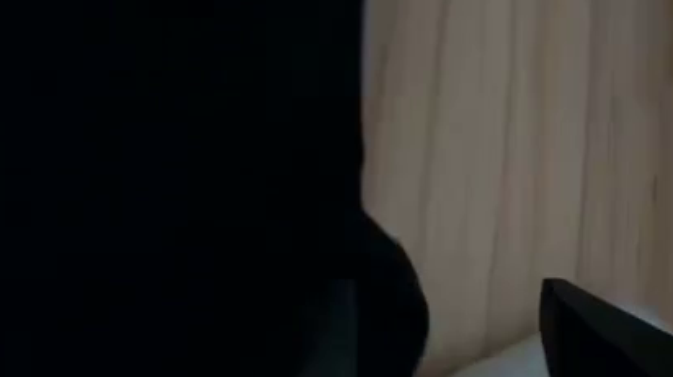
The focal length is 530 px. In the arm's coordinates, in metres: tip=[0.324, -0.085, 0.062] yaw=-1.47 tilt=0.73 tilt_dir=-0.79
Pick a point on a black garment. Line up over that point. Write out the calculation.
Black garment: pixel (138, 253)
Going straight down, the gripper lands at: (308, 282)
Gap right in the image ~ -0.049 m
Gap up in the image ~ 0.009 m
Image right, in the arm's axes = (cos(yaw), sin(yaw)) = (cos(-1.47), sin(-1.47)) = (0.101, -0.995)
Image up, in the arm's axes = (-sin(yaw), cos(yaw)) = (0.995, 0.101)
Move = gap right * image right + gap up * image up = -0.049 * (0.101, -0.995) + 0.009 * (0.995, 0.101) = (0.004, 0.050) m
New position = tip + move = (0.324, -0.085) + (0.004, 0.050) = (0.328, -0.035) m
Distance to move = sqrt(0.004**2 + 0.050**2) = 0.050 m
Lined up before moving (within 0.02 m)? 0.050 >= 0.02, so no
